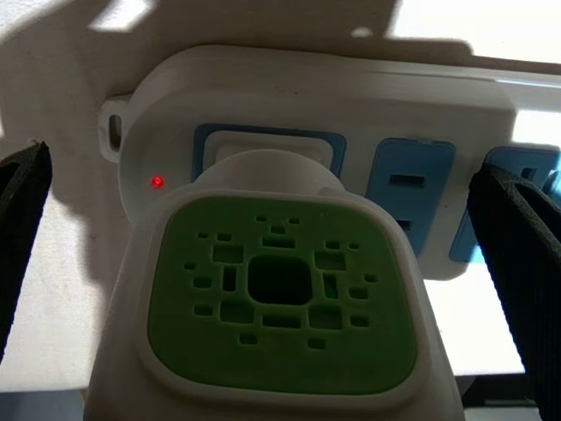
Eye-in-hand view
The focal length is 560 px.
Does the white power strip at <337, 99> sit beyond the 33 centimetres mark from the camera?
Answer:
No
